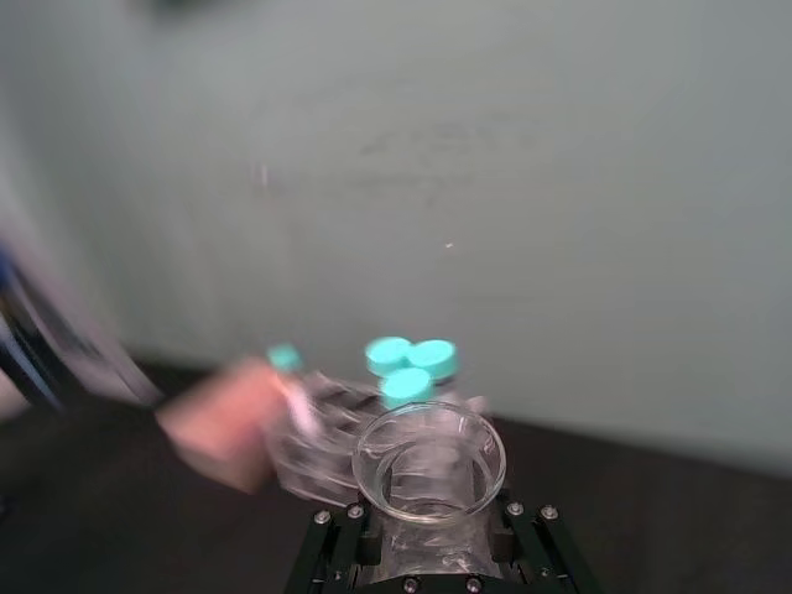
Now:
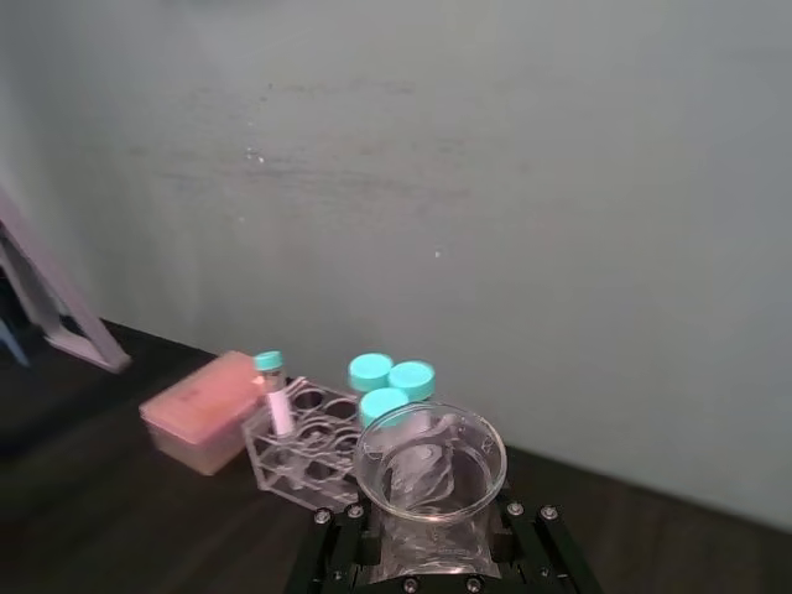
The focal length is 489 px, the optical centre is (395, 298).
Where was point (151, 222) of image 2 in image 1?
[167, 249]
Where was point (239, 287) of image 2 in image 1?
[258, 304]
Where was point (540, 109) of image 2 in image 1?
[538, 81]
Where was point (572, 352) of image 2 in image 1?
[601, 330]
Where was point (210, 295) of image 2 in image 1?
[231, 315]
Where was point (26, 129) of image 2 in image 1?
[42, 174]
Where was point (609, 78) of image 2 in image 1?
[607, 39]
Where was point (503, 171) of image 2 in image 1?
[508, 151]
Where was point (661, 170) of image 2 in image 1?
[673, 126]
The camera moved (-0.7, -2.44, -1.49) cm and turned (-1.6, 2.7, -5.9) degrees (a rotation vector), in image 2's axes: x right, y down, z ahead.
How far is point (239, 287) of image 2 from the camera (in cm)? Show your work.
Match in image 1: (258, 304)
Lens distortion: small
With the camera's turn undone = (258, 304) rotated by (1.6, -2.7, 5.9) degrees = (234, 275)
Shift in y = 275 - 287 = -12 px
Pixels from centre = 275 - 298 = -23 px
Depth = (focal length × move down - pixels from centre × move ahead) / shift = (489 × (-2.44) - (-23) × (-1.49)) / (-12) = (-1193.16 - 34.27) / (-12) = -1227.43 / (-12) = 102.3 cm
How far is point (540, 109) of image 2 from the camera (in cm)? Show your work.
Match in image 1: (538, 81)
Lens distortion: small
With the camera's turn undone = (538, 81) rotated by (1.6, -2.7, 5.9) degrees = (537, 82)
Shift in y = 82 - 109 = -27 px
Pixels from centre = 82 - 298 = -216 px
Depth = (focal length × move down - pixels from centre × move ahead) / shift = (489 × (-2.44) - (-216) × (-1.49)) / (-27) = (-1193.16 - 321.84) / (-27) = -1515 / (-27) = 56.1 cm
